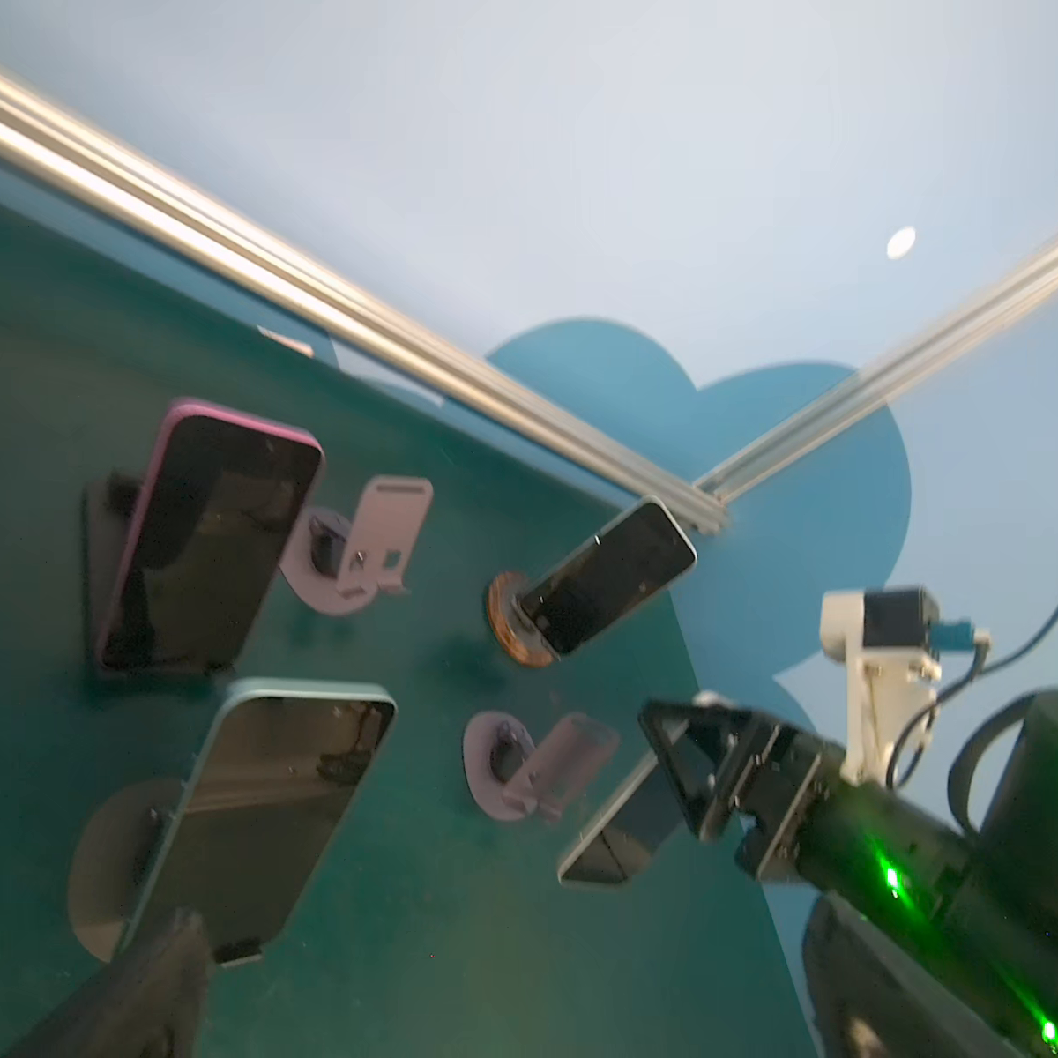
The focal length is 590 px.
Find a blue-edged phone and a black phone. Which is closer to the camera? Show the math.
Blue-edged phone: at (293, 743), depth ≈ 21.8 cm
Black phone: at (639, 553), depth ≈ 47.6 cm
Compare the depths: 21.8 < 47.6
Answer: blue-edged phone
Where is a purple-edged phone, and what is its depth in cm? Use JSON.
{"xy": [234, 468], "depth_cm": 26.4}
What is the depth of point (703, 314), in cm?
58.1
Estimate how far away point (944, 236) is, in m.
0.556
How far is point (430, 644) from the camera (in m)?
0.479
